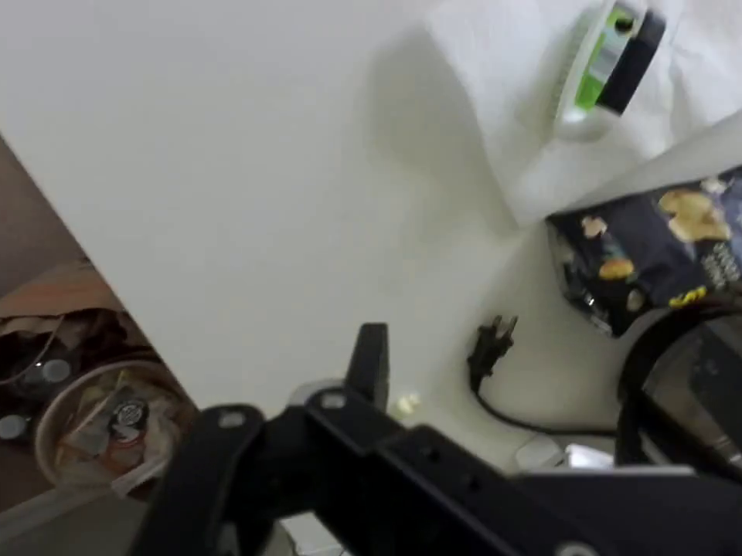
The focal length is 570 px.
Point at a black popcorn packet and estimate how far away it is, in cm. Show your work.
Pixel: (655, 249)
Endpoints: (647, 192), (671, 306)
Apparent size = √((671 − 647)² + (306 − 192)²) = 116 px
Physical size ≈ 9.3 cm
Depth = focal length × physical size / apparent size = 570 × 9.3 / 116 = 45.7 cm
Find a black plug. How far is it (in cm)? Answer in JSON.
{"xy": [494, 342], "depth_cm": 46.2}
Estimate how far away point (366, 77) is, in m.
0.391
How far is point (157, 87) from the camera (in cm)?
36.7
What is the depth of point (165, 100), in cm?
37.1
